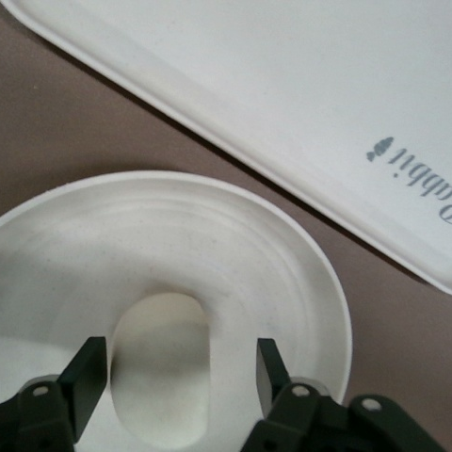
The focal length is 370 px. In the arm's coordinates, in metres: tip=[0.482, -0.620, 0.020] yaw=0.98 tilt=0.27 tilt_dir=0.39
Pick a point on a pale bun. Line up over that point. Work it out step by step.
Pale bun: pixel (164, 367)
Spot straight below the gripper: (180, 368)
Error right in the picture ≈ -0.008 m
Error up in the picture ≈ 0.009 m
Picture right, in the arm's axes = (cos(yaw), sin(yaw)) = (cos(0.98), sin(0.98)) = (0.557, 0.830)
Picture up, in the arm's axes = (-sin(yaw), cos(yaw)) = (-0.830, 0.557)
Move = error right × picture right + error up × picture up = -0.008 × (0.557, 0.830) + 0.009 × (-0.830, 0.557) = (-0.012, -0.002) m
Target = tip + move = (0.482, -0.620) + (-0.012, -0.002) = (0.470, -0.622) m
Length of the move = √((-0.012)² + (-0.002)²) = 0.012 m
Lined up before the move (within 0.02 m)? 0.012 < 0.02, so yes
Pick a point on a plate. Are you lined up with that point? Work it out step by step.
Plate: pixel (88, 245)
Spot straight below the gripper: (180, 368)
Error right in the picture ≈ -0.036 m
Error up in the picture ≈ 0.057 m
Picture right, in the arm's axes = (cos(yaw), sin(yaw)) = (cos(0.98), sin(0.98)) = (0.557, 0.830)
Picture up, in the arm's axes = (-sin(yaw), cos(yaw)) = (-0.830, 0.557)
Move = error right × picture right + error up × picture up = -0.036 × (0.557, 0.830) + 0.057 × (-0.830, 0.557) = (-0.067, 0.002) m
Target = tip + move = (0.482, -0.620) + (-0.067, 0.002) = (0.415, -0.618) m
Length of the move = √((-0.067)² + 0.002²) = 0.067 m
Lined up (within 0.02 m)? 0.067 ≥ 0.02, so no
